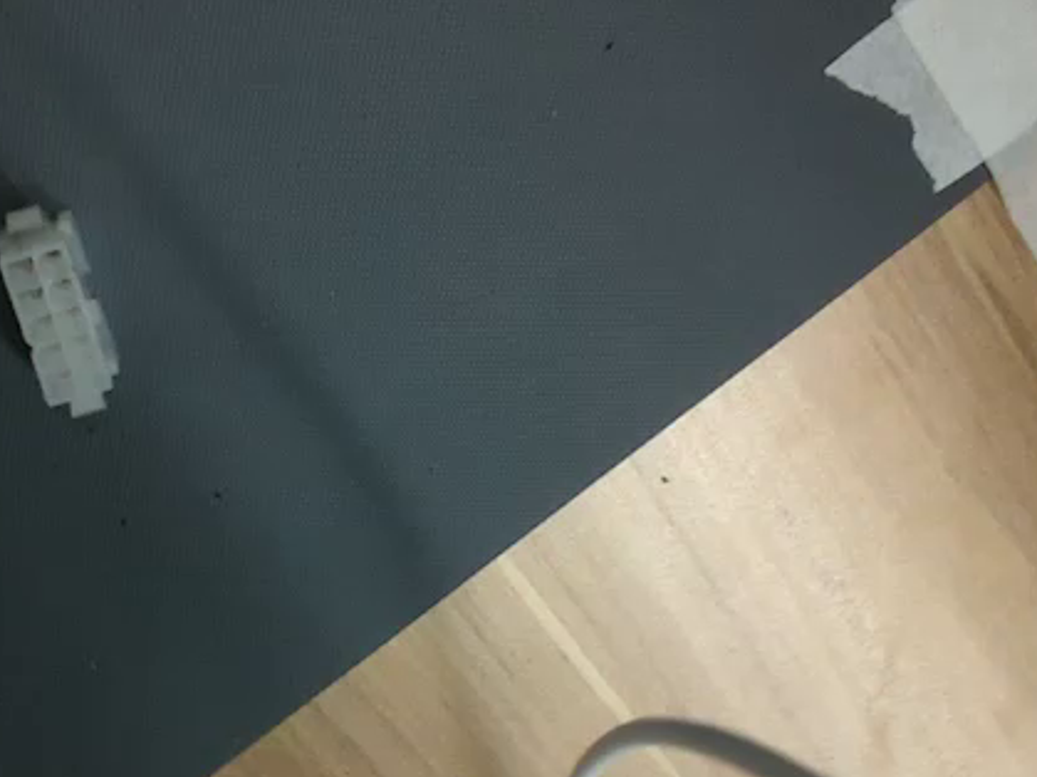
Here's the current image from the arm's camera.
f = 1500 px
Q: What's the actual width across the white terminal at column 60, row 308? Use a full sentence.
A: Measured across, the white terminal at column 60, row 308 comes to 1.1 cm.
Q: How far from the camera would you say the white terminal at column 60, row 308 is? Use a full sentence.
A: The distance between the lens and the white terminal at column 60, row 308 is 21.6 cm.
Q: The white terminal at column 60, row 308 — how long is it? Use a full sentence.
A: The length of the white terminal at column 60, row 308 is about 3.1 cm.
